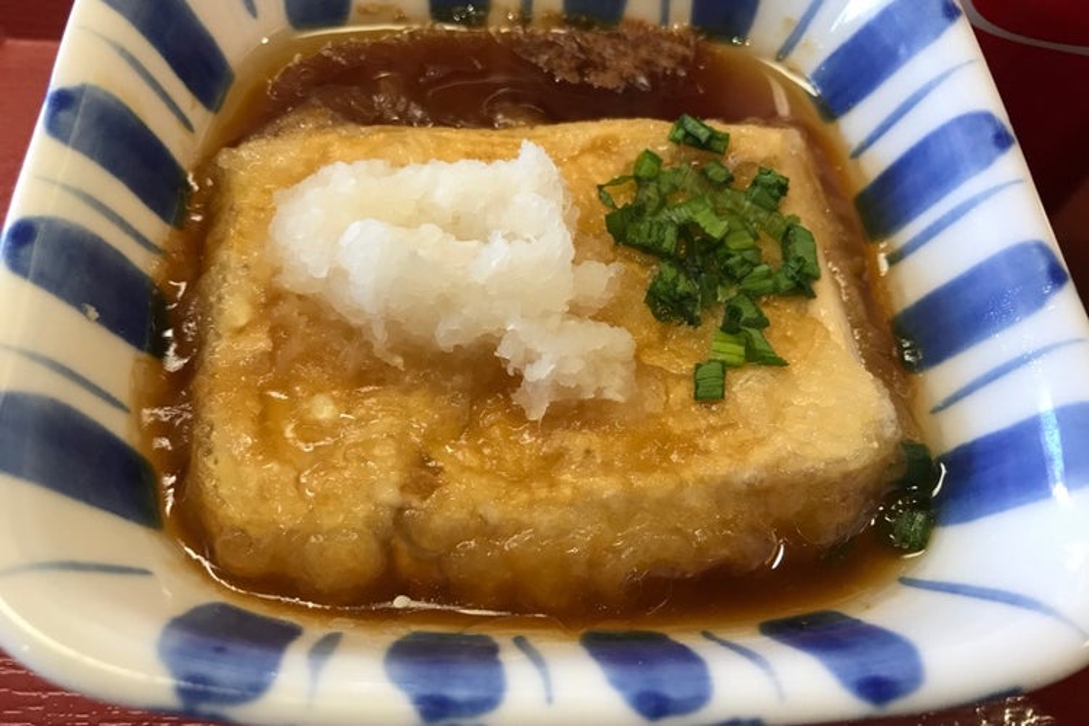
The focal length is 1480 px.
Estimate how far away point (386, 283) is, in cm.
18.3
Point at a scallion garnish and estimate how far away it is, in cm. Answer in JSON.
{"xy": [712, 246], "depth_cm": 20.6}
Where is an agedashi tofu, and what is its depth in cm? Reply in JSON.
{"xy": [498, 375], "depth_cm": 19.3}
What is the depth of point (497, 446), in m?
0.19
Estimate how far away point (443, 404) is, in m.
0.19
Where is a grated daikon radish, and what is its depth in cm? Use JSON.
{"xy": [458, 267], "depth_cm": 18.5}
